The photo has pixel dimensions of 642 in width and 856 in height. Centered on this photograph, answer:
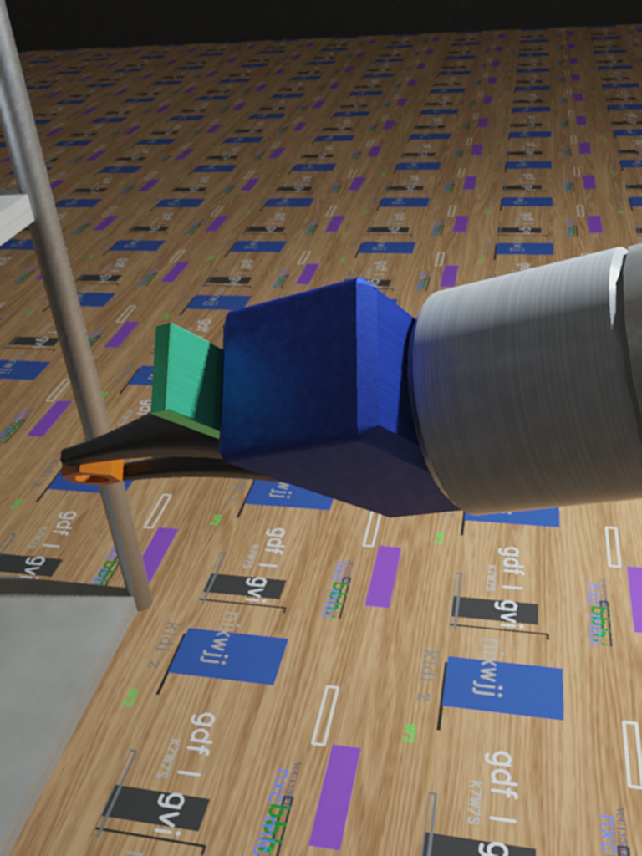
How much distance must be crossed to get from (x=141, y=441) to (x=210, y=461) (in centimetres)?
3.7

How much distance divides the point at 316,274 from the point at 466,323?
3.260ft

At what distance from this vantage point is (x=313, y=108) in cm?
200.2

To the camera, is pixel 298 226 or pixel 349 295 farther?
pixel 298 226

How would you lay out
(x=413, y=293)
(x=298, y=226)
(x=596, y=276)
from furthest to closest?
(x=298, y=226), (x=413, y=293), (x=596, y=276)

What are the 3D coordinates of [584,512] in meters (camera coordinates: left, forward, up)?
(-0.222, 0.732, -0.071)

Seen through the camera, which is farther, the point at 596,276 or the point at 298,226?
the point at 298,226

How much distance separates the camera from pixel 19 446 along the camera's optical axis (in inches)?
34.80

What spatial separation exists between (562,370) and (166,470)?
16.4 centimetres

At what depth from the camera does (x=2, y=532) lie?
2.519ft

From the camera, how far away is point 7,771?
1.778 feet

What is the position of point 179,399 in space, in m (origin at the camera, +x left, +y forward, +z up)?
(0.036, 0.222, 0.007)

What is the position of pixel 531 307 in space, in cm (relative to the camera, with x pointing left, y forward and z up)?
(-5.1, 21.1, 2.9)

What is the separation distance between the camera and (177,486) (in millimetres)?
806

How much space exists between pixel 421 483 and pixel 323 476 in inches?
1.17

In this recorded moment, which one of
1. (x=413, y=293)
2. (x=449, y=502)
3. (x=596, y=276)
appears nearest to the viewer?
(x=596, y=276)

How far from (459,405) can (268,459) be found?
2.00 inches

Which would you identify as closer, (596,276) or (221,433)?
(596,276)

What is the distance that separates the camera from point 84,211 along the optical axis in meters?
1.50

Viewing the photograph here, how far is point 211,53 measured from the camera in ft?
8.88

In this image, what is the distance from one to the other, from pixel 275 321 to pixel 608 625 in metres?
0.48

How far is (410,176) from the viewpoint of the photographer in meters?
1.52

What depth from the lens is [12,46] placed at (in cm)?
45.7
